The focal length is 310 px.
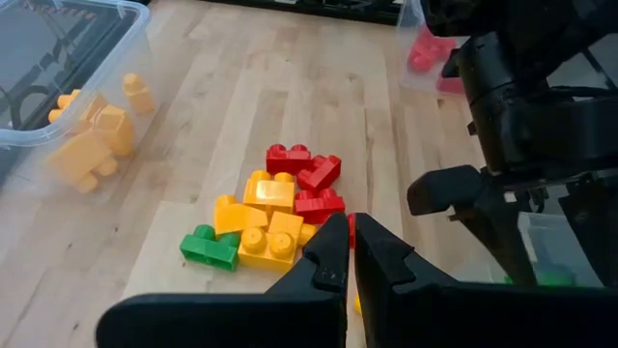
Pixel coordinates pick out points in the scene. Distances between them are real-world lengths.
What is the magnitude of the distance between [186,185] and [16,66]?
0.918 feet

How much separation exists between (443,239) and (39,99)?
2.030 feet

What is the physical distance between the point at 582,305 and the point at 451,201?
0.192 meters

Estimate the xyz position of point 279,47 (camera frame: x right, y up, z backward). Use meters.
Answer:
(-0.066, 0.268, -0.647)

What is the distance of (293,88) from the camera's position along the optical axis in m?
0.578

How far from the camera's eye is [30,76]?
442mm

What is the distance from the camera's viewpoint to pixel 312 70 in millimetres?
614

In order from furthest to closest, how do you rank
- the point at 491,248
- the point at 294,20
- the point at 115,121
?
the point at 294,20
the point at 115,121
the point at 491,248

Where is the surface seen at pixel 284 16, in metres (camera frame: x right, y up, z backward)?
(-0.063, 0.370, -0.719)

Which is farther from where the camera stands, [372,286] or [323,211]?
[323,211]

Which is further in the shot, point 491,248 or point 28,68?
point 28,68

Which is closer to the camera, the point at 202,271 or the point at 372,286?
the point at 372,286

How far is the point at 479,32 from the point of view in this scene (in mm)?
252

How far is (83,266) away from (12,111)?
0.249 meters

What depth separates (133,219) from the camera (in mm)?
399

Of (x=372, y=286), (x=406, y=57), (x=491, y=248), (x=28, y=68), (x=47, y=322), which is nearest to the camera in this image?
(x=372, y=286)

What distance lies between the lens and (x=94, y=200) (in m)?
0.410

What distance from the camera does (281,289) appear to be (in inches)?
2.38

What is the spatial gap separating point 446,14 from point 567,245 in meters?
0.249

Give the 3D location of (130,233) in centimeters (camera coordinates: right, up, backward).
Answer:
(-22.6, -7.0, -38.9)

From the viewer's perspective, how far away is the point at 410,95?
59.7 cm

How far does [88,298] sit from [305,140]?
1.137 feet

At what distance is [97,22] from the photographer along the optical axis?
1.445ft
